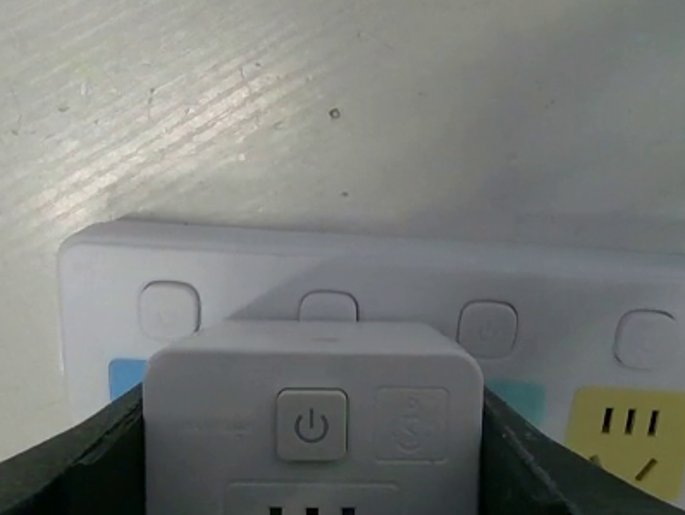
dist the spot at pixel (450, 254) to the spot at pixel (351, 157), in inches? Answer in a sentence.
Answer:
distance from the spot at pixel (450, 254) to the spot at pixel (351, 157) is roughly 1.8 in
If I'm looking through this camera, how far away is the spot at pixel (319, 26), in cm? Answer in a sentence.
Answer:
The distance between the lens and the spot at pixel (319, 26) is 19.1 cm.
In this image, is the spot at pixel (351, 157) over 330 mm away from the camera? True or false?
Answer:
False.
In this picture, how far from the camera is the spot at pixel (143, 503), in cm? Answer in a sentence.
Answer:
The spot at pixel (143, 503) is at a depth of 11.3 cm.
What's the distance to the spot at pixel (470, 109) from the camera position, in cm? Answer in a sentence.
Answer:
Seen from the camera, the spot at pixel (470, 109) lies at a depth of 19.4 cm.
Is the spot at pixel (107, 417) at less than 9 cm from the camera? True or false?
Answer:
False.
